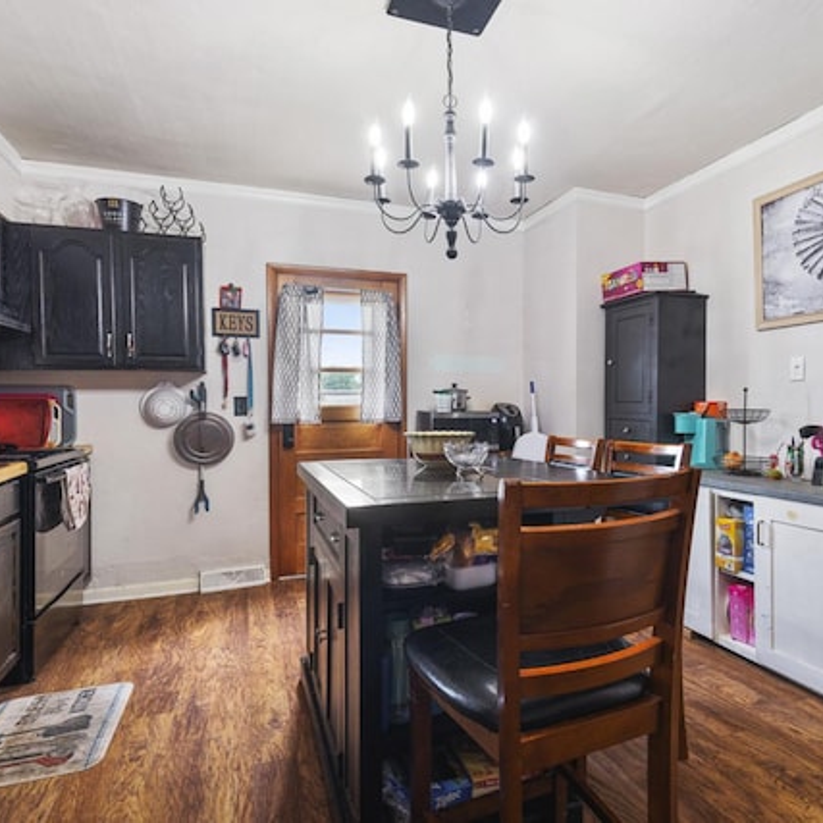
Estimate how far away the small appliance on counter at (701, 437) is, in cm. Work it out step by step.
Edge pixels: (699, 414), (699, 468)
Actual span ≈ 28.3 cm
Span in pixels = 468 - 414 = 54 px
Focal length ≈ 580 px
Depth = focal length · actual span / span in pixels = 580 · 28.3 / 54 = 304.0 cm
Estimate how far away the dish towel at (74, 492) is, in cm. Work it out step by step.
Edge pixels: (75, 464), (76, 530)
Actual span ≈ 31.2 cm
Span in pixels = √((76 - 75)² + (530 - 464)²) = 66 px
Depth = focal length · actual span / span in pixels = 580 · 31.2 / 66 = 274.2 cm
